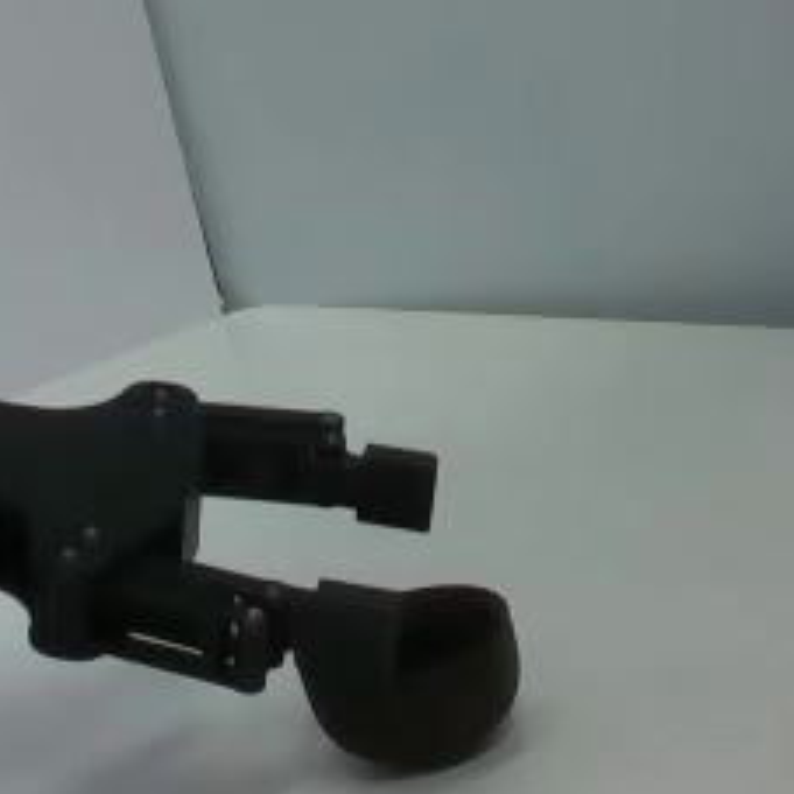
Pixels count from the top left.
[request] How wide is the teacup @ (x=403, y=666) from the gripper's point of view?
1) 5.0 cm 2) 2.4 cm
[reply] 1) 5.0 cm
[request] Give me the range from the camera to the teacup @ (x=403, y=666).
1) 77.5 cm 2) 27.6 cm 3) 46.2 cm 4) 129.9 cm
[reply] 3) 46.2 cm
